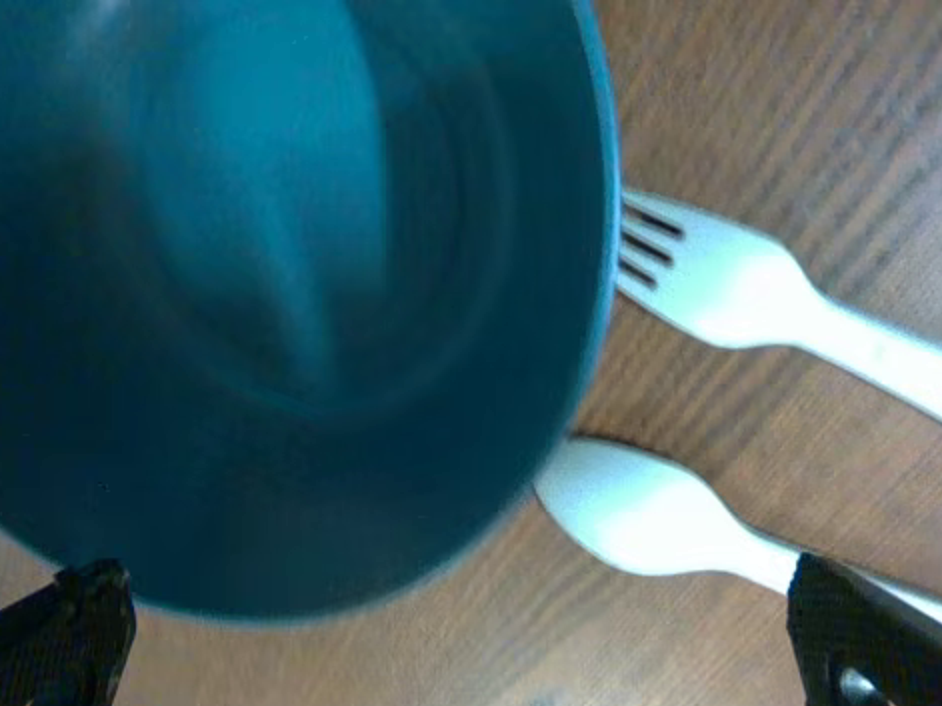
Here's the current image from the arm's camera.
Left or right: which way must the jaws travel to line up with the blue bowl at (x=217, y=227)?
Looks like left.
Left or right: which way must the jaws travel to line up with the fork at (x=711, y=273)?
Looks like right.
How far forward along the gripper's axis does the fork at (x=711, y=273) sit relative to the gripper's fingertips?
That'd be 6.7 centimeters.
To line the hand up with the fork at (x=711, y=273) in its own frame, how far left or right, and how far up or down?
The sideways and vertical offset from the gripper's axis to the fork at (x=711, y=273) is 5.9 centimeters to the right and 2.9 centimeters up.
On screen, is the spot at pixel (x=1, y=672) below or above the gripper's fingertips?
The spot at pixel (x=1, y=672) appears below the gripper's fingertips in the picture.
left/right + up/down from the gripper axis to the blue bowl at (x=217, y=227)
It's 6.3 centimeters to the left and 3.0 centimeters up in the gripper's frame.
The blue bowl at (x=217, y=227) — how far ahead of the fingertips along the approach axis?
It's 10.5 centimeters.
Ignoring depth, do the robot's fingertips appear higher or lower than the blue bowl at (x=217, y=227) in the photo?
The robot's fingertips are lower in the photo.
